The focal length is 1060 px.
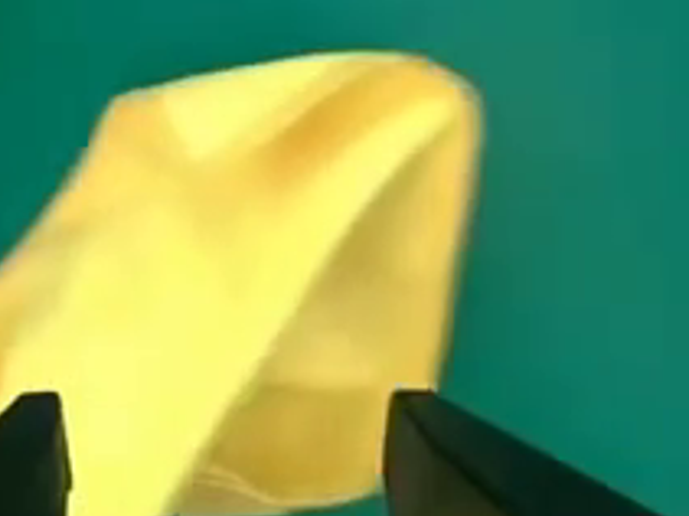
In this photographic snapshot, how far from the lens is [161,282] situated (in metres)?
0.22

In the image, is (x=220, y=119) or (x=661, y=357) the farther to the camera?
(x=661, y=357)

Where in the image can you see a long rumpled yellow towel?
(73, 396)

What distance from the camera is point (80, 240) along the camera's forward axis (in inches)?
9.32

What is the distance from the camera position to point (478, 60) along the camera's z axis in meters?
0.27

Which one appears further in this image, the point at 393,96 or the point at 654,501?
the point at 654,501

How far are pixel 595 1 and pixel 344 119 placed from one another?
0.09 m

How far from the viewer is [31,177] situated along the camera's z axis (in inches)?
10.69

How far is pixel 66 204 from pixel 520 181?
113mm

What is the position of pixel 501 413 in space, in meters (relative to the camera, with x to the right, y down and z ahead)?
(0.039, 0.040, 0.288)

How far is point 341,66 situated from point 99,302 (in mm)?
70

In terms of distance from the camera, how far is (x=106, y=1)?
0.27m

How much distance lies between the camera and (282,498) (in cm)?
24.5

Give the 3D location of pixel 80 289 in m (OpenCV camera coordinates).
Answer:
(-0.058, 0.007, 0.226)

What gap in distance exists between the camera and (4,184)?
10.68 inches

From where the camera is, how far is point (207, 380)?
0.21 metres

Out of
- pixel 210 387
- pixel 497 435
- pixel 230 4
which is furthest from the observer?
pixel 230 4

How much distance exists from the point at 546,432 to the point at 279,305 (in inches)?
4.25
